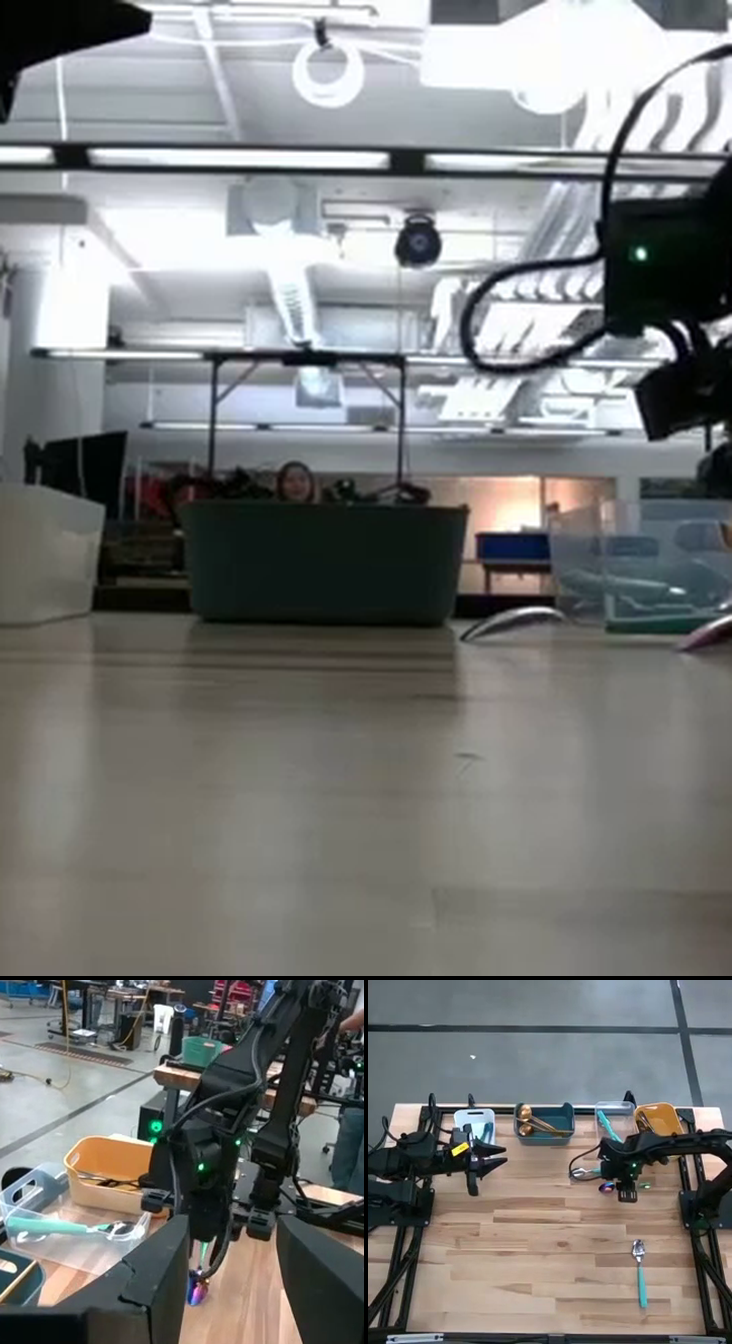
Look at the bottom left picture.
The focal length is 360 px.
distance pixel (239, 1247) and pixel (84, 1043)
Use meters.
5.88
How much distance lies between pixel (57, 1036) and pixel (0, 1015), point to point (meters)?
1.12
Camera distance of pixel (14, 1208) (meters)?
0.52
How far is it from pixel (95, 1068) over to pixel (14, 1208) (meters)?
4.61
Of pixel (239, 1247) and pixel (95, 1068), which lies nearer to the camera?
pixel (239, 1247)
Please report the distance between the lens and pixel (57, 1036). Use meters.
5.97
